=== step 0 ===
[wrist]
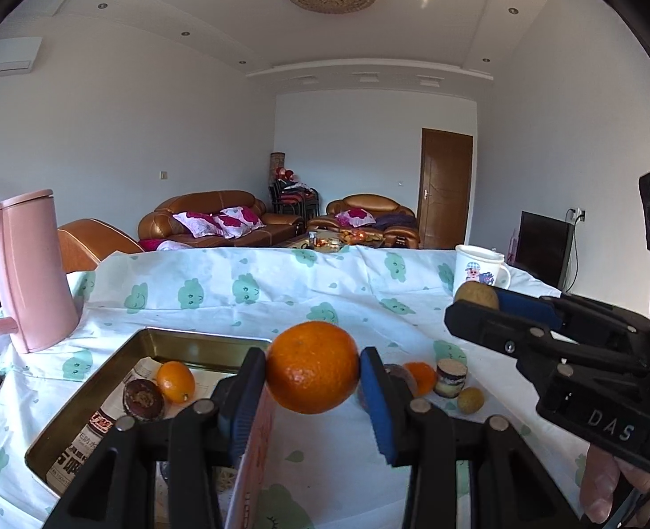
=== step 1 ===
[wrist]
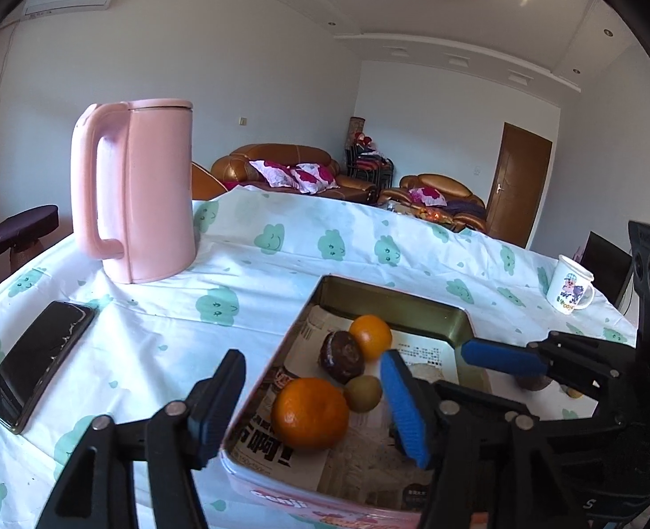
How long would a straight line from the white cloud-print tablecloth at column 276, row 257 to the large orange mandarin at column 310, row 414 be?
Straight line: 0.27 m.
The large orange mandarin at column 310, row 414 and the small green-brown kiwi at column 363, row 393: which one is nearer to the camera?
The large orange mandarin is closest.
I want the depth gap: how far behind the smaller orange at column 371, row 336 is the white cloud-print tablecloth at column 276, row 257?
0.16 m more distance.
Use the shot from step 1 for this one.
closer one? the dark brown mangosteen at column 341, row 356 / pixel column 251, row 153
That's the dark brown mangosteen at column 341, row 356.
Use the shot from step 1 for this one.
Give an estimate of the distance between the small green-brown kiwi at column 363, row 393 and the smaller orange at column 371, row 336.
I'd say 0.06 m.
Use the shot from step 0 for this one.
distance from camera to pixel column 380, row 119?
Roughly 4.02 m.
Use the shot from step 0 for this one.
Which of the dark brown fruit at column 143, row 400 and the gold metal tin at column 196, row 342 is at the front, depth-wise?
The dark brown fruit is closer to the camera.
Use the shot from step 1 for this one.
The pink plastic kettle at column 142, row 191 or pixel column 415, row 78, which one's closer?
The pink plastic kettle at column 142, row 191, it seems.
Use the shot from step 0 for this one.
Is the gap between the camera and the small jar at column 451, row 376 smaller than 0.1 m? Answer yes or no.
no
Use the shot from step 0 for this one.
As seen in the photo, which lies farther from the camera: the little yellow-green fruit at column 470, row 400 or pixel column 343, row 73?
The farther one is pixel column 343, row 73.
